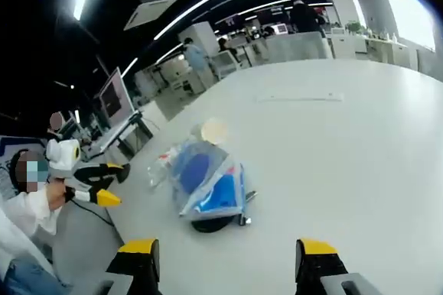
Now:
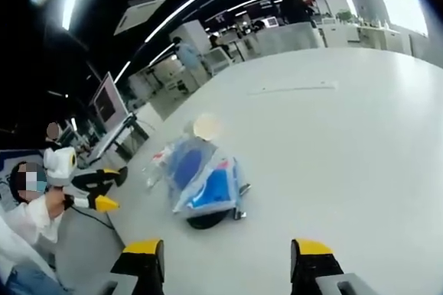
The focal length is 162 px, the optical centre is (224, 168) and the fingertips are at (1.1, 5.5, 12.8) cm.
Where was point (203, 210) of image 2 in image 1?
[209, 214]
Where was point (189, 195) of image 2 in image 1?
[197, 199]
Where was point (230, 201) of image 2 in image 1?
[237, 207]
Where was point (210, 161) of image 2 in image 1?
[220, 167]
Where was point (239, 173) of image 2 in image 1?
[245, 179]
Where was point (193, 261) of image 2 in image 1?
[196, 264]
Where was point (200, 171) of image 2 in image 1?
[209, 176]
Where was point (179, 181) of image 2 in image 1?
[185, 183]
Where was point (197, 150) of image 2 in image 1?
[205, 154]
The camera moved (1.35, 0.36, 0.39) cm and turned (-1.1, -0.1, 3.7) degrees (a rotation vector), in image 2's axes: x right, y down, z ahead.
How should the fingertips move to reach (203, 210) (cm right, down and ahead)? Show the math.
Match in image 1: (209, 214)
Lens distortion: small
Corrected for the turn = (209, 214) rotated by (1.1, 0.1, -3.7) degrees = (212, 212)
Disparity in x = 212 - 203 = 9 px, too small to triangulate
Depth ~ 21.3 cm
Right of the camera ~ -2.8 cm
Down from the camera ~ 5.7 cm
From the fingertips = (right, down, depth) - fingertips = (-2.8, 5.7, 21.3) - (1.1, 5.5, 12.8) = (-3.9, 0.2, 8.5) cm
If I closed now, would that point be between the fingertips? no
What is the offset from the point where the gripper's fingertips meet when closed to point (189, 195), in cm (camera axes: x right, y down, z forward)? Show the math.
Match in image 1: (197, 199)
Lens distortion: too large to triangulate
Depth ~ 20.9 cm
Right of the camera ~ -4.7 cm
Down from the camera ~ 3.6 cm
From the fingertips = (right, down, depth) - fingertips = (-4.7, 3.6, 20.9) - (1.1, 5.5, 12.8) = (-5.8, -1.9, 8.1) cm
If I closed now, would that point be between the fingertips? no
